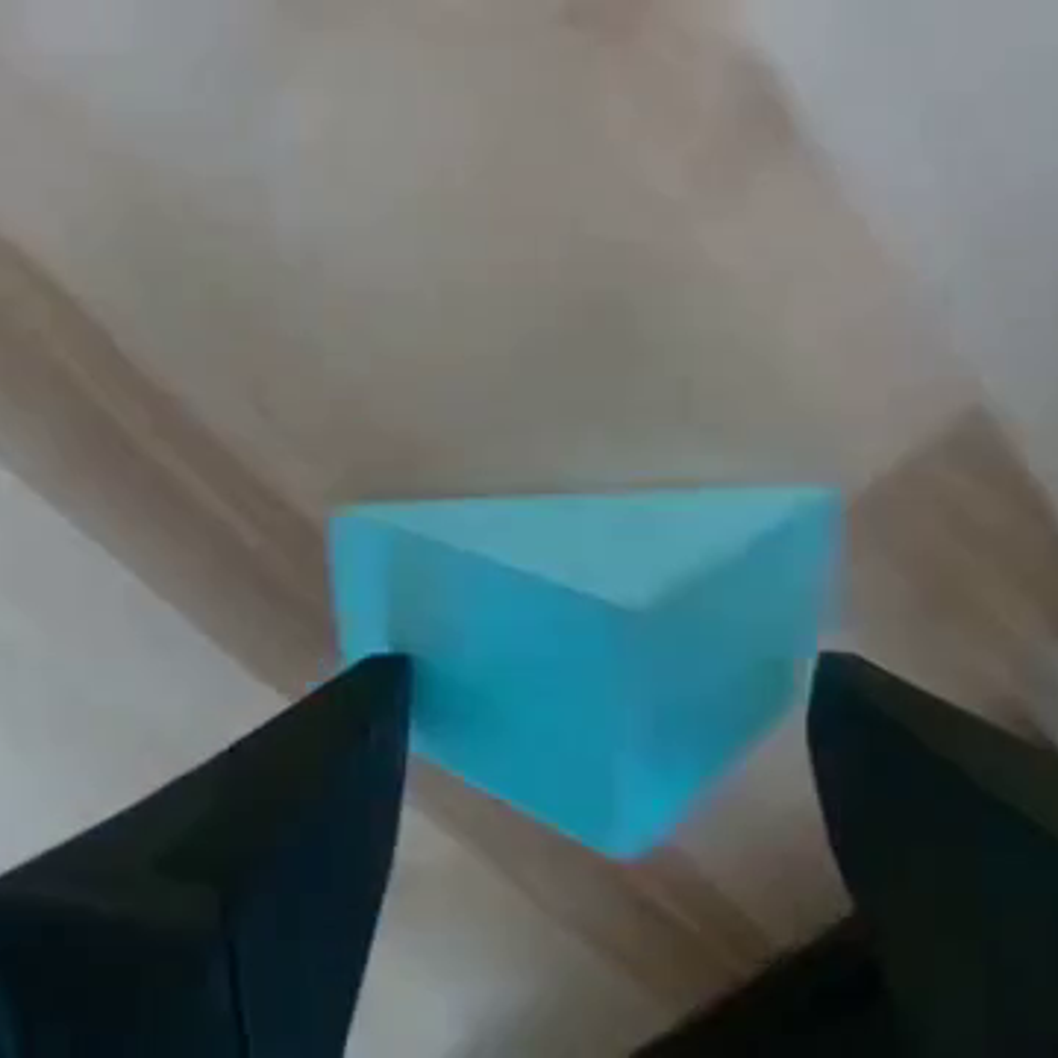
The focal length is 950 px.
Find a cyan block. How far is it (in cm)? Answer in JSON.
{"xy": [606, 618], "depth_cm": 9.7}
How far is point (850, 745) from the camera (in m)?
0.093
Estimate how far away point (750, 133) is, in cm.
9.9
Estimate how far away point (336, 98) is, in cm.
9.4
